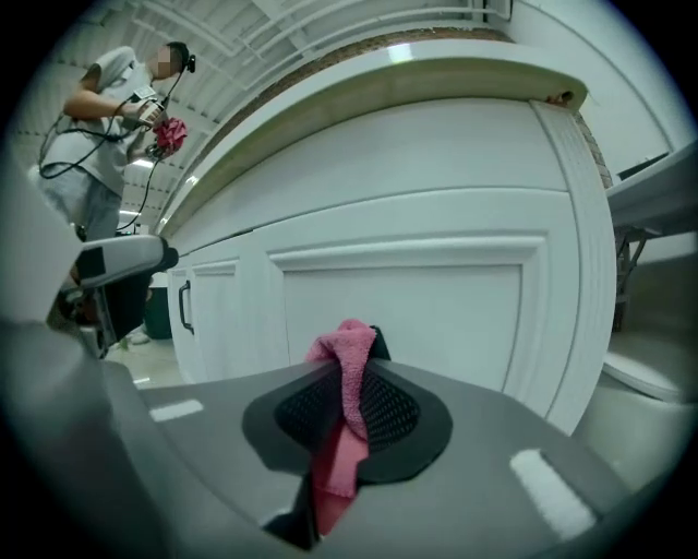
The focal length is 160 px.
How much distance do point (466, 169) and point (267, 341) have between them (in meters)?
0.234

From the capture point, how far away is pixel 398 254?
0.104m

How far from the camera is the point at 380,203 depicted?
107 millimetres

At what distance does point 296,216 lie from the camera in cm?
14.8

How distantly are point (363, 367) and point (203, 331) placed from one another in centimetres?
35.2

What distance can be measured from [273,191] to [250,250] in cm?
7.1

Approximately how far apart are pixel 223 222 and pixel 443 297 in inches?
11.62

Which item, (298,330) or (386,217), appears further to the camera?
(298,330)

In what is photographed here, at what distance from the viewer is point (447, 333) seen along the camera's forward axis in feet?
0.322

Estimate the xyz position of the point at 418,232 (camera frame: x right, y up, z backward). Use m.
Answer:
(0.043, 0.028, -0.097)

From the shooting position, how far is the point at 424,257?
0.097m

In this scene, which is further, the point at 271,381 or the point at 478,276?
the point at 478,276

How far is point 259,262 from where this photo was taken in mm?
164

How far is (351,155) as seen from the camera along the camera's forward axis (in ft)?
0.390

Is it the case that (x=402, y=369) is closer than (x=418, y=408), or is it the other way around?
(x=418, y=408)

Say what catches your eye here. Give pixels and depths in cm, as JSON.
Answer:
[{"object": "cloth", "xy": [344, 349], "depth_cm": 9.9}, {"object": "drawer panel", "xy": [436, 305], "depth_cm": 10.1}]

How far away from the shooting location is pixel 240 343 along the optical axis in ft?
0.638

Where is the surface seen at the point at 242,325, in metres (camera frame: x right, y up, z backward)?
(-0.139, -0.063, -0.186)
